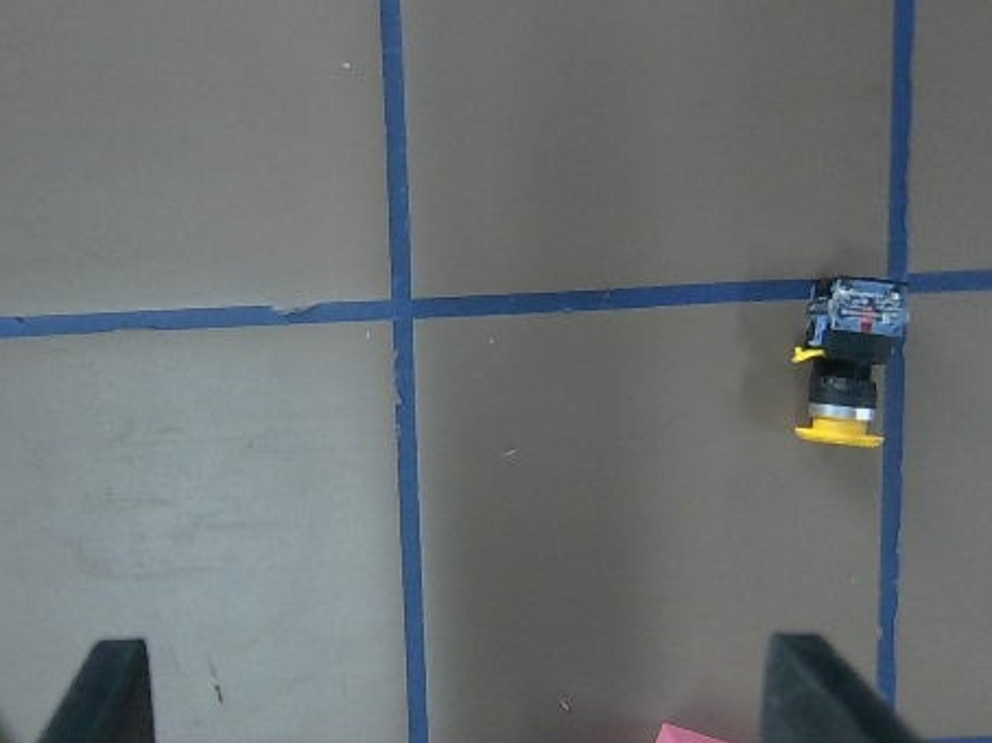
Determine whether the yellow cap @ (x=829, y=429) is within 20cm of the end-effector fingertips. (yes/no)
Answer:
No
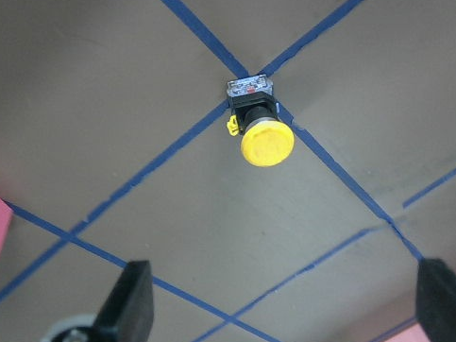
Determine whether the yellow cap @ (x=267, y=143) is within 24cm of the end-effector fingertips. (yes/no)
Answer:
Yes
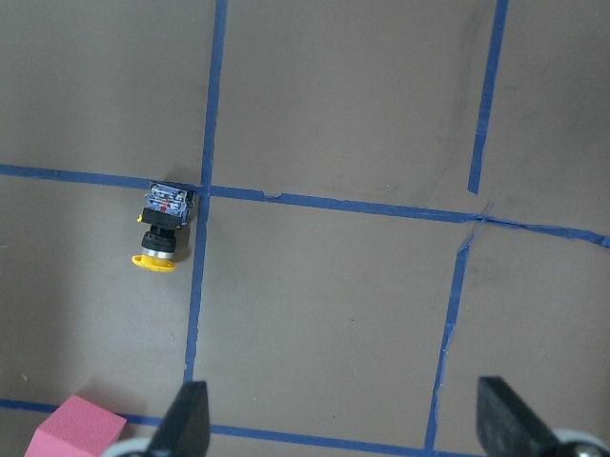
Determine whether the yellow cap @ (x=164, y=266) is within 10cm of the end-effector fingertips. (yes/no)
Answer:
No
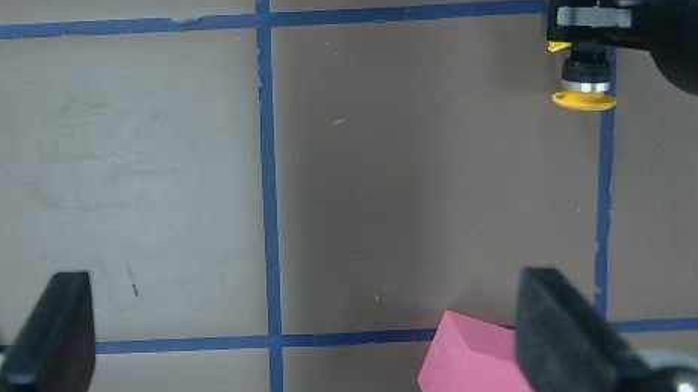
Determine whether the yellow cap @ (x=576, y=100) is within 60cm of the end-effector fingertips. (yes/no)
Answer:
Yes
